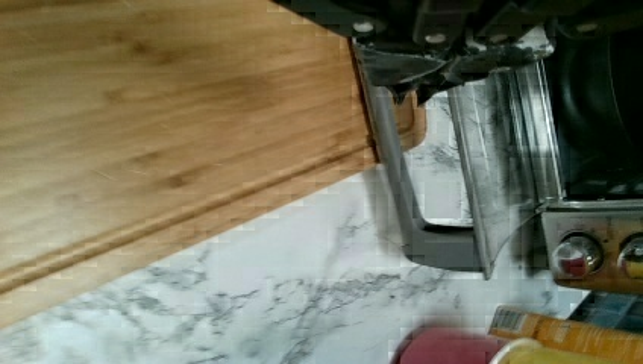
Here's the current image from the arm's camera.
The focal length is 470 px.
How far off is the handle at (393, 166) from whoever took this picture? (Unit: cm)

33.1

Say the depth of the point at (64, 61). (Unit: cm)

22.5

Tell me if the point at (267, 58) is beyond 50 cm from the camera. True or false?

false

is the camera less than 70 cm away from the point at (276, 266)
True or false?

true

